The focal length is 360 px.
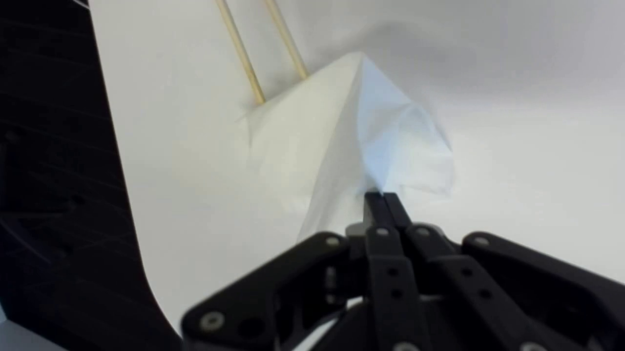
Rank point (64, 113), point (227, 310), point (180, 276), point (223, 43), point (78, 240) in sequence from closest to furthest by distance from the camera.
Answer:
point (227, 310) < point (223, 43) < point (180, 276) < point (64, 113) < point (78, 240)

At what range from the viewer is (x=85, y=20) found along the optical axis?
4.070ft

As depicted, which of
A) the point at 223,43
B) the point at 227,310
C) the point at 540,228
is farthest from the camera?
the point at 223,43

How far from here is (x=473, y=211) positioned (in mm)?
231

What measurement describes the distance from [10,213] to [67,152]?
0.539 meters

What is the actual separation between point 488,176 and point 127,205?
1724mm

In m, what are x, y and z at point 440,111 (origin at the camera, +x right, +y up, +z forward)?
(0.075, 0.039, 0.214)

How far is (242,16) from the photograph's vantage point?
0.232 m

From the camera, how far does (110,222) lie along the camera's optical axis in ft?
5.700

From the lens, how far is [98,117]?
4.729 feet

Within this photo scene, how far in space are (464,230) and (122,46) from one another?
0.937ft

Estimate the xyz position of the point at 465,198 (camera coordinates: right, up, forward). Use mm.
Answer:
(96, -14, 230)

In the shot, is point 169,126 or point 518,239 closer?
point 518,239

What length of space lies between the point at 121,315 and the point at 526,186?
241.7cm

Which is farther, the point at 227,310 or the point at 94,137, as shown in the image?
the point at 94,137

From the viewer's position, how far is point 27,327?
8.665ft

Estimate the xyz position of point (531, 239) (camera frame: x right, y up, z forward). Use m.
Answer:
(0.136, -0.039, 0.226)

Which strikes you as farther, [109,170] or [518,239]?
[109,170]

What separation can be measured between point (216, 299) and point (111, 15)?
26.3 centimetres

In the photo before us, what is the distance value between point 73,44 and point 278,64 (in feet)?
4.702

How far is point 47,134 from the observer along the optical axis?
5.230ft

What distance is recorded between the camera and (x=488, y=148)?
0.698ft

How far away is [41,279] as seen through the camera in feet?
7.341
